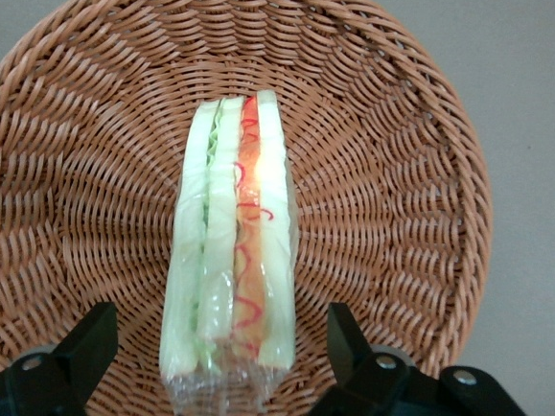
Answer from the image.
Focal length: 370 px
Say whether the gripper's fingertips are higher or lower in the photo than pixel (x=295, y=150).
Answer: In the photo, the gripper's fingertips appear lower than pixel (x=295, y=150).
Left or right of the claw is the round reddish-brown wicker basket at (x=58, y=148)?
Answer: I'm going with left.
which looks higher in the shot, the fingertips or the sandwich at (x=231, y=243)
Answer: In the shot, the sandwich at (x=231, y=243) appears higher than the fingertips.
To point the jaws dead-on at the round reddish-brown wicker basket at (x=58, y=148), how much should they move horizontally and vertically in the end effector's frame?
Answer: It's 4.2 inches to the left and 2.6 inches up.
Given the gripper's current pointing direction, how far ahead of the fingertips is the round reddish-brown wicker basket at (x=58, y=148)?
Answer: Looks like 3.1 inches.
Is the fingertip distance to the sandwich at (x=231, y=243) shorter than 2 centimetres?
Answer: No
